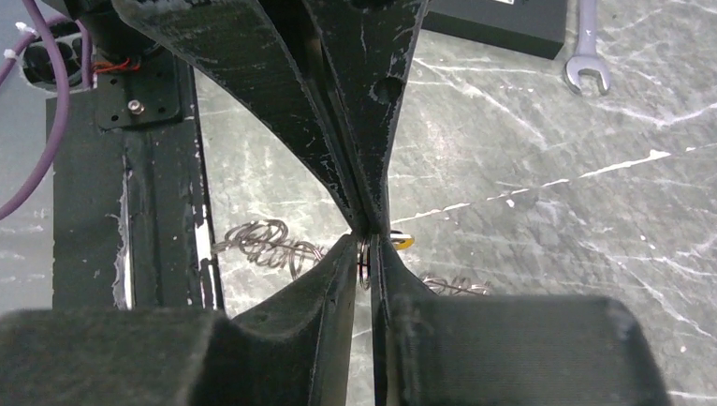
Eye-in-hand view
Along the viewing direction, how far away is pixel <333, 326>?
From where the picture was taken, pixel <333, 326> is about 0.079 metres away.
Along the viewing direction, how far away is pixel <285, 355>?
From where the picture was taken, pixel <285, 355> is about 0.047 metres away.
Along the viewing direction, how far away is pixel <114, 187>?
From where the picture was taken, pixel <114, 187> is about 0.351 metres away.
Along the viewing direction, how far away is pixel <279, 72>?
From where the picture was taken, pixel <279, 72> is about 0.087 metres away.
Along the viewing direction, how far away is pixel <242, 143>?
From where the picture was taken, pixel <242, 143> is about 0.374 metres away.
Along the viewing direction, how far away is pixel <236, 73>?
From where the picture was taken, pixel <236, 73> is about 0.084 metres away.
